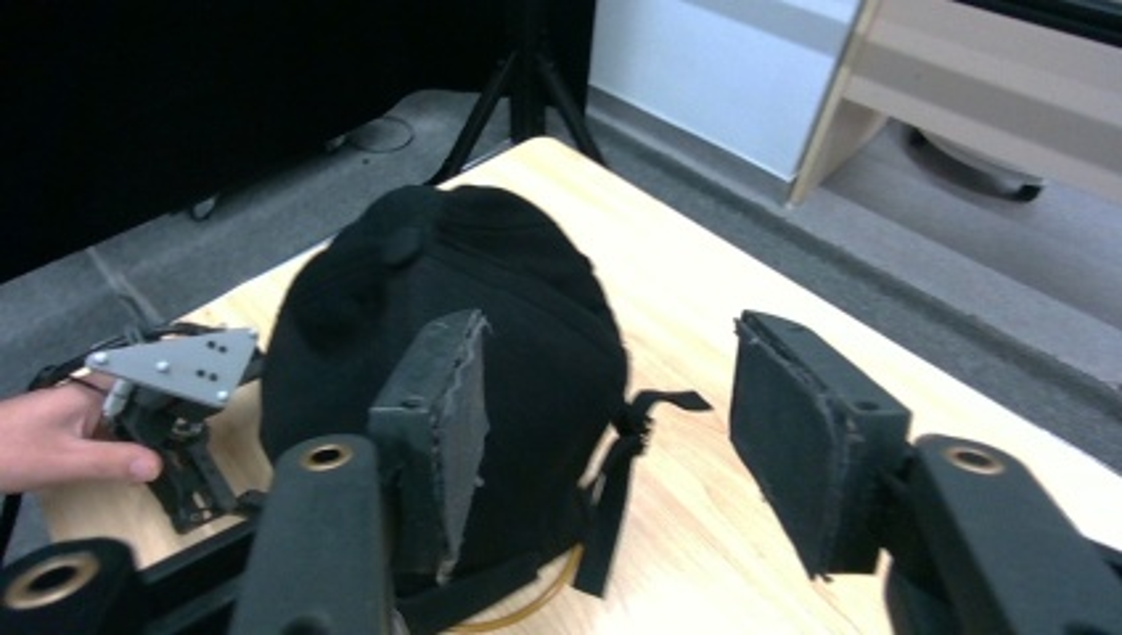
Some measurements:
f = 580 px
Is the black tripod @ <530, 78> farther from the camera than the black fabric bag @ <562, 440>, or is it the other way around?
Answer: the black tripod
